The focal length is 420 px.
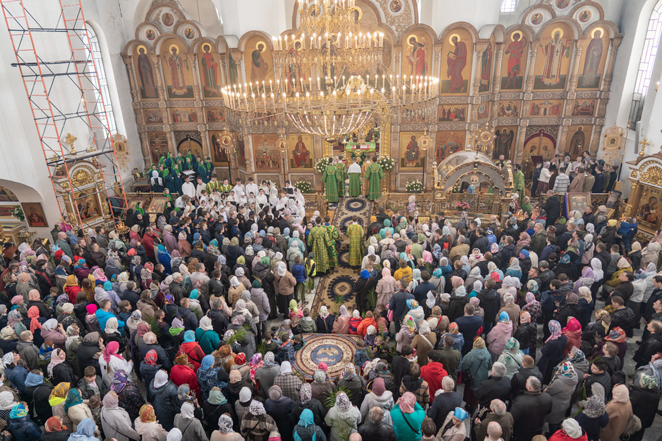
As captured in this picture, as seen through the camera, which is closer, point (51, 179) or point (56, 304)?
point (56, 304)

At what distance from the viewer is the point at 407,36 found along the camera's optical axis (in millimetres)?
16328

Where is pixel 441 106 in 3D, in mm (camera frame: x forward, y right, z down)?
(17047, 4486, -4666)

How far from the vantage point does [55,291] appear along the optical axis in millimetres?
7977

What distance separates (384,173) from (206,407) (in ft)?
39.6

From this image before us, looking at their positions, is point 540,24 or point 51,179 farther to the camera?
point 540,24

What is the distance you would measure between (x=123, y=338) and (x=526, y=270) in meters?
7.94

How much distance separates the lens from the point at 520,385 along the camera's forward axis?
5676mm

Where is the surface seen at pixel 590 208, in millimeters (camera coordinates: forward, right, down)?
(11086, 6880, -329)

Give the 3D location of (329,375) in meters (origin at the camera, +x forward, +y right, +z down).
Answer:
(6.72, -0.03, 2.49)

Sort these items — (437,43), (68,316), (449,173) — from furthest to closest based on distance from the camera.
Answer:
(437,43) > (449,173) > (68,316)

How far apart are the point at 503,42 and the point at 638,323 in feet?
39.5

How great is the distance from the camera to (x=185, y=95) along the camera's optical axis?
18.5m

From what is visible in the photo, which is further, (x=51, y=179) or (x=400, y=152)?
(x=400, y=152)

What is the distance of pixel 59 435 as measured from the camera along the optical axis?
199 inches

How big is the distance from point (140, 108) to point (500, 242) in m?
16.2

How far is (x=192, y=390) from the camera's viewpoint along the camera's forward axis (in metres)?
6.12

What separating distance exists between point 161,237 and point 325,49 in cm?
662

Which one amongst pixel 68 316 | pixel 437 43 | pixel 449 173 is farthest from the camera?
pixel 437 43

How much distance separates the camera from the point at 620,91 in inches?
632

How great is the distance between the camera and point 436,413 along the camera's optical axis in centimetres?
531

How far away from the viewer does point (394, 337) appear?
848 cm

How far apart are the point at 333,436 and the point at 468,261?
191 inches
